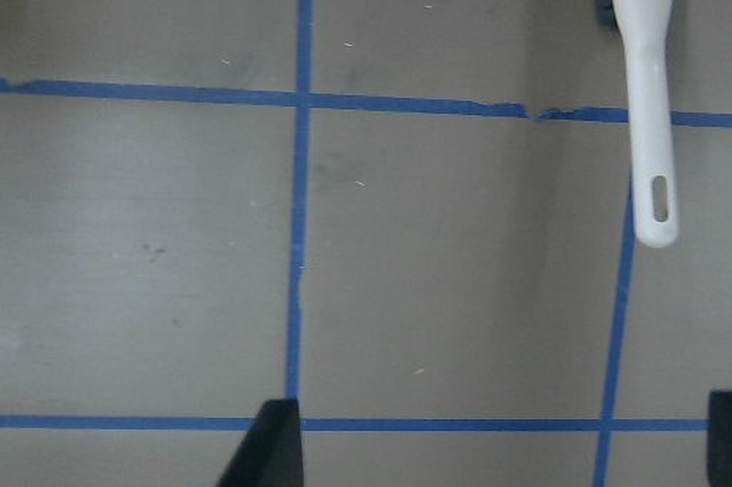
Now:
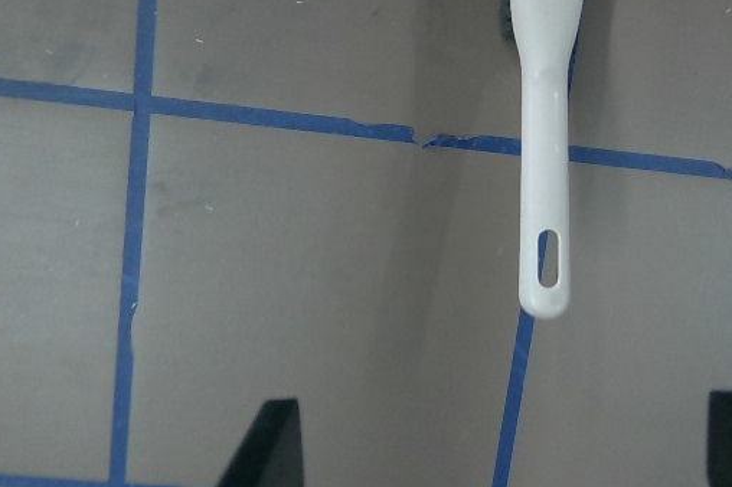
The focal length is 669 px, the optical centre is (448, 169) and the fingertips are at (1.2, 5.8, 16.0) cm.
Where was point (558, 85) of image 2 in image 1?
[657, 59]
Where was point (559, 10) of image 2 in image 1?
out of view
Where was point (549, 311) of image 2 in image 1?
[664, 241]
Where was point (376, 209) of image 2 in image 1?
[497, 176]
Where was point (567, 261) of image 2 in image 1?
[675, 200]
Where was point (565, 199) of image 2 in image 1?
[670, 150]
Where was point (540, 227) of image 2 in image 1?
[651, 174]
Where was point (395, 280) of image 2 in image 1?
[515, 234]
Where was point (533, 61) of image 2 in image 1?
[635, 39]
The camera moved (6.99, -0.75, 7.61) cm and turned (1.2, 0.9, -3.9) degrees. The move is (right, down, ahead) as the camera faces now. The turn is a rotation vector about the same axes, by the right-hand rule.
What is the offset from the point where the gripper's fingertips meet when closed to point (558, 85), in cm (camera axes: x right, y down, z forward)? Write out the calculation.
Same point in image 1: (657, 59)
Lens distortion: small
With the camera's turn undone = (657, 59) rotated by (-1.2, -0.9, 3.9) degrees = (651, 88)
Shift in x = 651 - 558 = 93 px
Pixels from centre = 651 - 448 = 203 px
Depth = (focal length * move right - pixels from centre * move ahead) / shift = (669 * 6.99 - 203 * 7.61) / 93 = (4676.31 - 1544.83) / 93 = 3131.48 / 93 = 33.7 cm
Right of the camera = (x - centre x) * depth / focal length = (558 - 448) * 33.7 / 669 = 5.5 cm
Down from the camera = (y - centre y) * depth / focal length = (85 - 169) * 33.7 / 669 = -4.2 cm
Offset = (right, down, depth) - fingertips = (5.5, -4.2, 33.7) - (1.2, 5.8, 16.0) = (4.3, -10.0, 17.7) cm
Would the fingertips close on that exact spot? no
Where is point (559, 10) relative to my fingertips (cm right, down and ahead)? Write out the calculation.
Same point in image 1: out of view, so can't triangulate
Depth ~ 33.3 cm
Right of the camera = (x - centre x) * depth / focal length = (559 - 448) * 33.3 / 669 = 5.5 cm
Down from the camera = (y - centre y) * depth / focal length = (10 - 169) * 33.3 / 669 = -7.9 cm
Offset = (right, down, depth) - fingertips = (5.5, -7.9, 33.3) - (1.2, 5.8, 16.0) = (4.3, -13.7, 17.3) cm
Would the fingertips close on that exact spot? no
